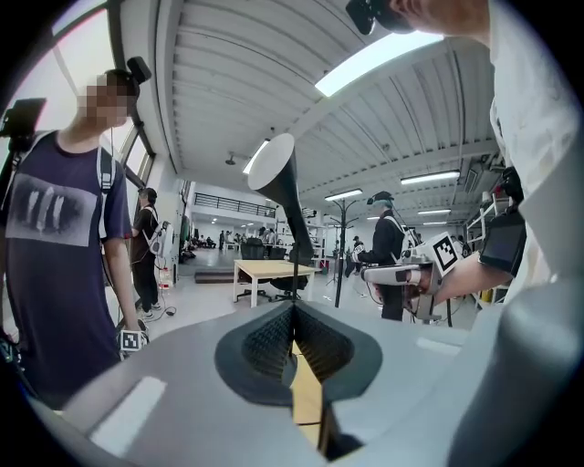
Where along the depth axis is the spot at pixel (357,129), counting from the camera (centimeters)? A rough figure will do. The spot at pixel (357,129) sits about 168 cm away.
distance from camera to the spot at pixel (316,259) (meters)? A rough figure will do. The depth is 4.97 m.
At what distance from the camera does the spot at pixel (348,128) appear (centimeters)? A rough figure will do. Depth: 170 cm.
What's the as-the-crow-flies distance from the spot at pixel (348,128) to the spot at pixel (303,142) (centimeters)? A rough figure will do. Somewhere around 81 cm.
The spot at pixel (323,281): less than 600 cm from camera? Yep
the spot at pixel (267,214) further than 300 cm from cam Yep
